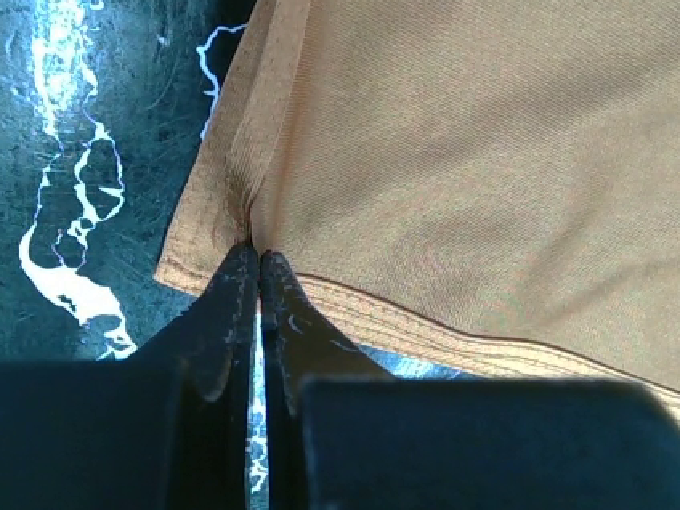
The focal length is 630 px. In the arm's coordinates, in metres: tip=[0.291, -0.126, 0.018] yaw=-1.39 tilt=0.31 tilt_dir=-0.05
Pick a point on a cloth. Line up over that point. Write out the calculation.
Cloth: at (499, 117)
Spot straight below the gripper: (261, 243)
Offset right in the picture ~ 0.053 m
Offset up in the picture ~ 0.035 m
Picture right, in the arm's axes = (cos(yaw), sin(yaw)) = (cos(-1.39), sin(-1.39)) = (0.180, -0.984)
Picture up, in the arm's axes = (-sin(yaw), cos(yaw)) = (0.984, 0.180)
Move = offset right * picture right + offset up * picture up = 0.053 * (0.180, -0.984) + 0.035 * (0.984, 0.180) = (0.044, -0.046) m
New position = tip + move = (0.291, -0.126) + (0.044, -0.046) = (0.335, -0.172) m
Length of the move = sqrt(0.044**2 + (-0.046)**2) = 0.064 m
Already lined up (within 0.02 m)? 0.064 >= 0.02, so no
